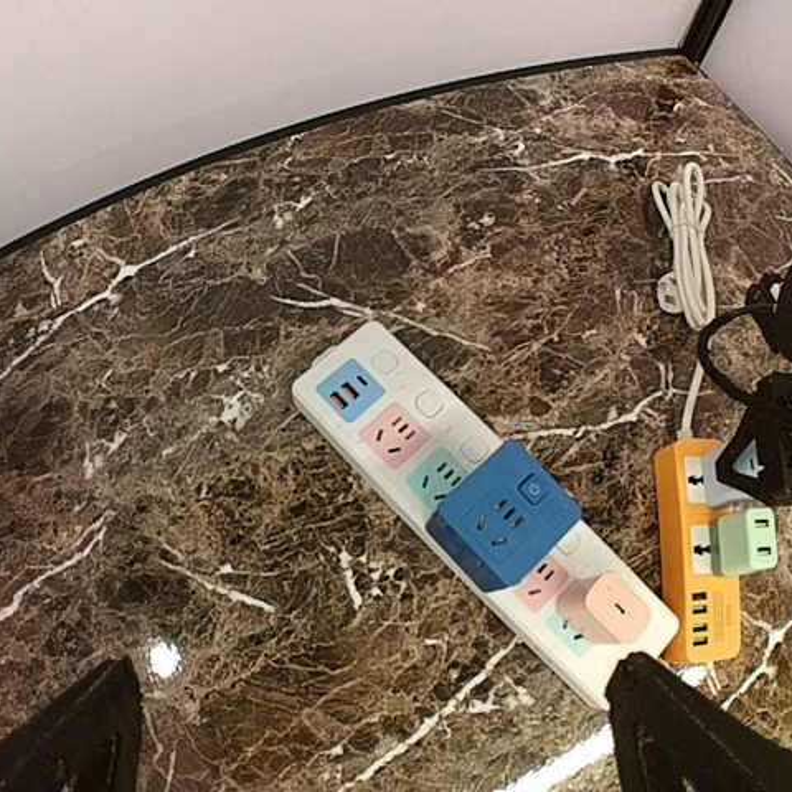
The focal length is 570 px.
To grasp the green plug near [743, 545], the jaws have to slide right.
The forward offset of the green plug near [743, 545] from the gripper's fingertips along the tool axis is 170 mm.
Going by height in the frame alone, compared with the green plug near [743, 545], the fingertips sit lower.
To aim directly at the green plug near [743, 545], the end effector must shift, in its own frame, down.
